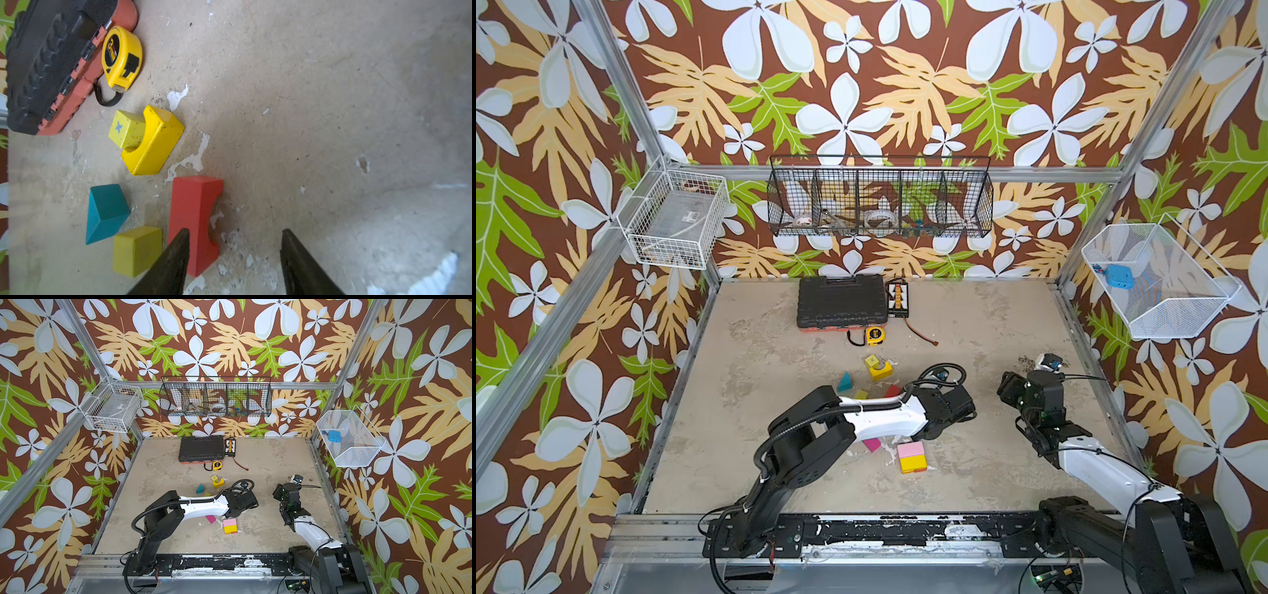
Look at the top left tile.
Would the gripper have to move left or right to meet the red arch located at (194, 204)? Left.
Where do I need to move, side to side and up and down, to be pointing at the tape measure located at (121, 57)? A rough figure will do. Left by 5 inches and up by 3 inches.
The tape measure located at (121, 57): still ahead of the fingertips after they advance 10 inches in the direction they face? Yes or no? No.
